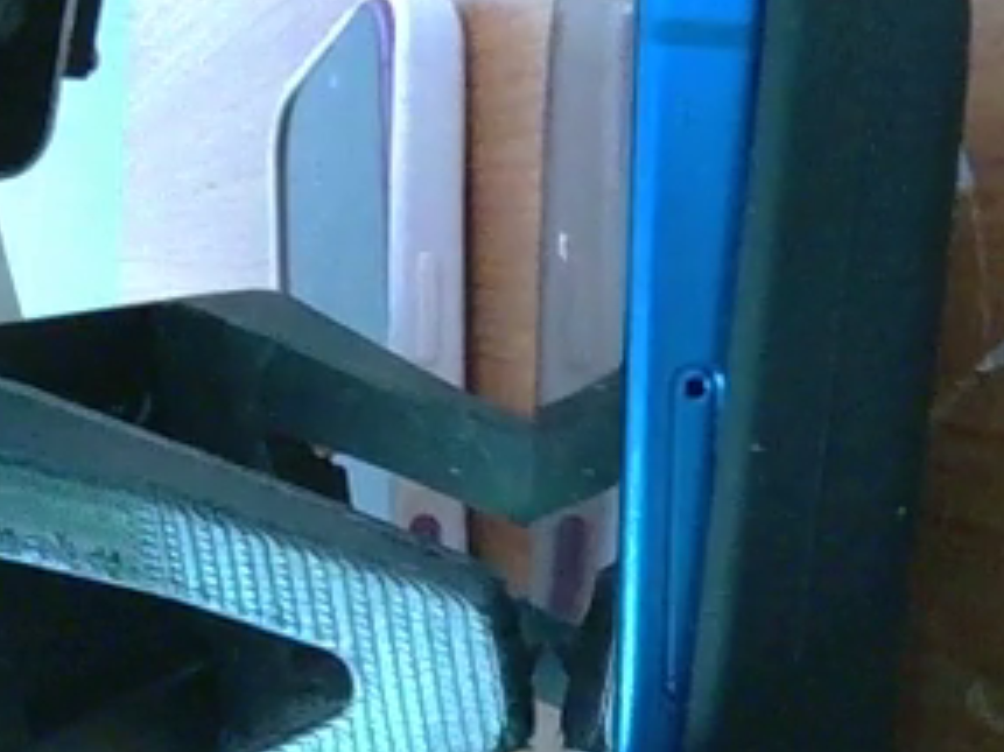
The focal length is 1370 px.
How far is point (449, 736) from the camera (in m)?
0.12
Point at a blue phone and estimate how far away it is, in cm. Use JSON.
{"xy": [652, 54], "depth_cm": 7.5}
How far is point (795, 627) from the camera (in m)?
0.08
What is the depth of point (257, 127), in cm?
36.0
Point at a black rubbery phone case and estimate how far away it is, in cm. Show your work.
Position in the image: (862, 68)
Edges: (710, 535), (909, 556)
Apparent span = √((909 - 710)² + (556 - 535)²) = 200 px
Physical span ≈ 1.2 cm
Distance = focal length · physical span / apparent span = 1370 · 1.2 / 200 = 8.2 cm
